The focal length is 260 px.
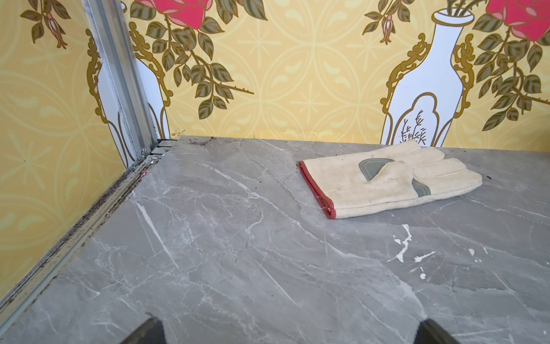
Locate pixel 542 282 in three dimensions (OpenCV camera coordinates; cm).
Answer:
(26.4, 10.2, 23.7)

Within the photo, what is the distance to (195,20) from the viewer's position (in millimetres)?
430

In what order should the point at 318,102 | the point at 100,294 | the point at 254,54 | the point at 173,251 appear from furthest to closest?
the point at 318,102 → the point at 254,54 → the point at 173,251 → the point at 100,294

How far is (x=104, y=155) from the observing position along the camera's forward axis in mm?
430

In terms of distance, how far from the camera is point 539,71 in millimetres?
433

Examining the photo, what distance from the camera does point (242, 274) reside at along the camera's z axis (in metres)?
0.250

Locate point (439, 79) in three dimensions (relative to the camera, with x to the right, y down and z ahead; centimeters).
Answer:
(29.0, -15.1, 44.8)

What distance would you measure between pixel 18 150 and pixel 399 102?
1.815 ft

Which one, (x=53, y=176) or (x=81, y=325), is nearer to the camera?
(x=81, y=325)

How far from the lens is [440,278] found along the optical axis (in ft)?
0.795

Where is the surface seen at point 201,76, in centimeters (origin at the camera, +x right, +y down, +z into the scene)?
(-12.7, -15.5, 46.9)

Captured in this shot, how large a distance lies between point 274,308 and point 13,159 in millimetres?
324

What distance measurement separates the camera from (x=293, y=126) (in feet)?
1.642

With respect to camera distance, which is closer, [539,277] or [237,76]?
[539,277]

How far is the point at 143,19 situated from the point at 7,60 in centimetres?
19.8

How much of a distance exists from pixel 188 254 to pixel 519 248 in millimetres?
365

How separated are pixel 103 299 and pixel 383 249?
0.278 meters

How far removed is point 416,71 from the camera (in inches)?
17.52

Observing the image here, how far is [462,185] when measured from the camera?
0.347m

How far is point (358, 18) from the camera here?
16.28 inches

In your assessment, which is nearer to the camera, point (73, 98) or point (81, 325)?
point (81, 325)

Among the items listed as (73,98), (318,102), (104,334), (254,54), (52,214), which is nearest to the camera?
(104,334)

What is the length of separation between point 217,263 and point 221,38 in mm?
343
